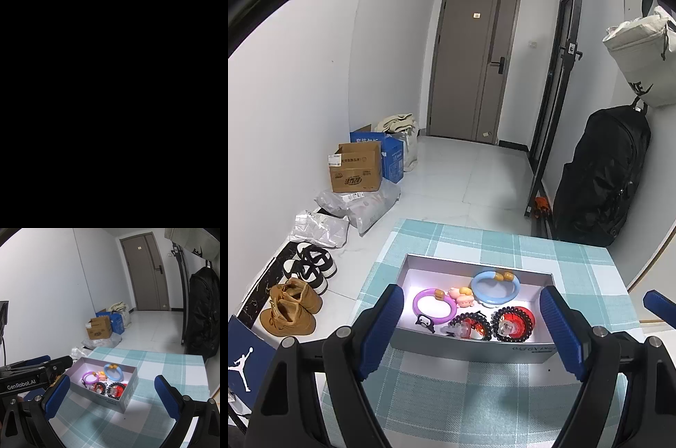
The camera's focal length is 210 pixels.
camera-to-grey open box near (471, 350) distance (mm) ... 178
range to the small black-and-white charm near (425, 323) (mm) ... 220
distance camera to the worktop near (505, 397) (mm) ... 165
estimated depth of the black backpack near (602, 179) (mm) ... 420
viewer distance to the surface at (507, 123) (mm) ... 2197
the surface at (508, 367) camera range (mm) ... 194
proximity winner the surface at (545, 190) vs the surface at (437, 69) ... surface at (545, 190)
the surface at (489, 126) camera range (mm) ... 2263
